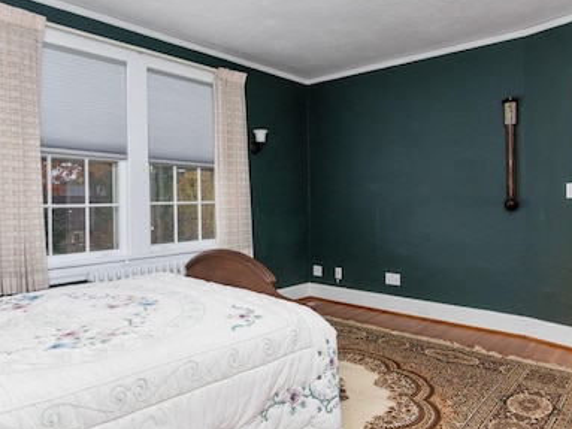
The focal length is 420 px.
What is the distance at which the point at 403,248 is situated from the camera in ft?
14.1

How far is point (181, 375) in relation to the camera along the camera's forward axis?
143 centimetres

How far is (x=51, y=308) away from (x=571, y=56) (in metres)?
3.88

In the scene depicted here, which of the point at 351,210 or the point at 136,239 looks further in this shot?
the point at 351,210

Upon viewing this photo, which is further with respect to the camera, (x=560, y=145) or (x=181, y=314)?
(x=560, y=145)

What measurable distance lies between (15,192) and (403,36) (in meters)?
3.24

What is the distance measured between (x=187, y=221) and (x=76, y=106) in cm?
136

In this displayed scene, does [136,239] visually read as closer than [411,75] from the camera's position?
Yes

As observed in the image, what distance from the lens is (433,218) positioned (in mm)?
4090

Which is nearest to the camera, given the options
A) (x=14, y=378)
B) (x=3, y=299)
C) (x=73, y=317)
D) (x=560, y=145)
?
(x=14, y=378)

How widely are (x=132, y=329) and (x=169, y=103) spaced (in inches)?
99.4

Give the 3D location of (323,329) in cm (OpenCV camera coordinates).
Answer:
(17, 52, 189)

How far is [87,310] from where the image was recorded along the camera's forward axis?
194 cm

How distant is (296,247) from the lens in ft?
16.2

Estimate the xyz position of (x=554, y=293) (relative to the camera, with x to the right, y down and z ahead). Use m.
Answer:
(2.18, 0.64, 3.32)

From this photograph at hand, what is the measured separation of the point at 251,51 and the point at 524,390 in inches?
139

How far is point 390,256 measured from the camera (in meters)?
4.41

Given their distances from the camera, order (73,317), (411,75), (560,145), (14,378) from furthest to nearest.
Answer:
(411,75), (560,145), (73,317), (14,378)

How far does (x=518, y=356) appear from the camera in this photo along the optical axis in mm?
3089

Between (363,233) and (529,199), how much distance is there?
1701mm

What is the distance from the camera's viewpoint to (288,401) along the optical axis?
1734mm

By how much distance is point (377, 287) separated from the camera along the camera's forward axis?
451 cm

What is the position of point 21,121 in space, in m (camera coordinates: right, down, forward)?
(-1.71, -0.60, 2.75)
